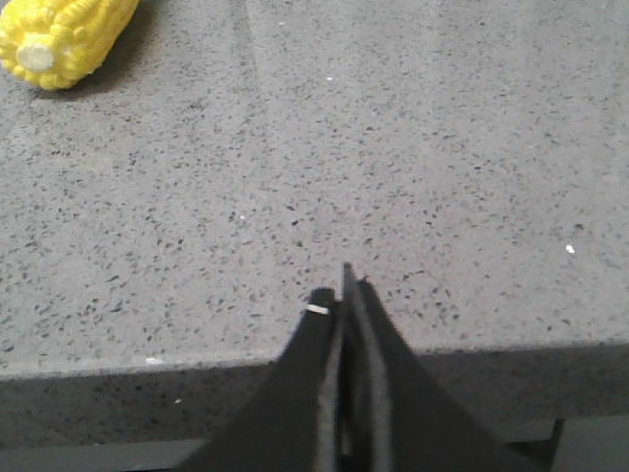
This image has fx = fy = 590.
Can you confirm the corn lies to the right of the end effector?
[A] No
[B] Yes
A

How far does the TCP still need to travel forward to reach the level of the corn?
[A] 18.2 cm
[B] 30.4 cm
A

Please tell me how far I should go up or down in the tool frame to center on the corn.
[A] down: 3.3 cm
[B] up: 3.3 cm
B

